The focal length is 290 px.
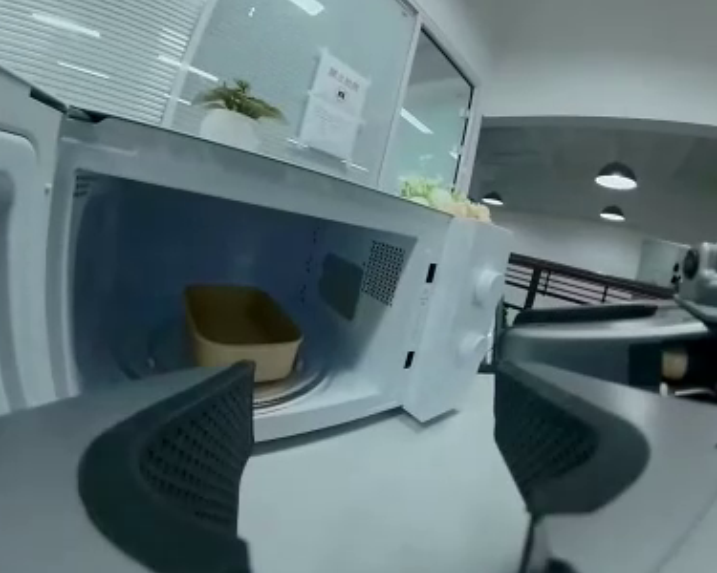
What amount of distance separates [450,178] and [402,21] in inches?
48.62

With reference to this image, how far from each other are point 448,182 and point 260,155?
2254 mm

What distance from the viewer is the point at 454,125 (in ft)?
6.51

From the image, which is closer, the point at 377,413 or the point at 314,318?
the point at 377,413

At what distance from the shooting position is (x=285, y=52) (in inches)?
36.65

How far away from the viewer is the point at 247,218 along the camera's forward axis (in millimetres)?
426

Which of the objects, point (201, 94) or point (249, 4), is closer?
point (201, 94)

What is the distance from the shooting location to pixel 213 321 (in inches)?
13.84

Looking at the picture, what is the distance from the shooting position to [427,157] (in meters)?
1.87

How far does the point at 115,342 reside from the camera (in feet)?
0.86

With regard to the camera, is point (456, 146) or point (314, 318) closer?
point (314, 318)

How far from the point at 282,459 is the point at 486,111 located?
8.915 ft

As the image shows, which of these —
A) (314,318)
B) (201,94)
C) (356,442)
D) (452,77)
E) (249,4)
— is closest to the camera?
(201,94)

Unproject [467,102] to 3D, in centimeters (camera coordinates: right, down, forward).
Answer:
(93.1, -154.1, 202.0)

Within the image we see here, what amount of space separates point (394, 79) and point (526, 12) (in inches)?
73.78

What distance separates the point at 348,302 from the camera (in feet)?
1.23

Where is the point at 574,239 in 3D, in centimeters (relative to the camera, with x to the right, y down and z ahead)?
(408.9, -74.3, 461.9)

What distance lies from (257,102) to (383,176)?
4.577 ft

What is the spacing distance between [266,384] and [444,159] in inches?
86.09

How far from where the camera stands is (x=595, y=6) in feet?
4.00

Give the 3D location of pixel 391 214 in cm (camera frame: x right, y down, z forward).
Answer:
(2.9, -6.4, 25.0)

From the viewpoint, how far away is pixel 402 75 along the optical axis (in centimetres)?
138.3

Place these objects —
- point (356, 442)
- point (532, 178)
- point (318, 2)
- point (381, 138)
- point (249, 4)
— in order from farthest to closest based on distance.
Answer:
point (532, 178), point (381, 138), point (318, 2), point (249, 4), point (356, 442)
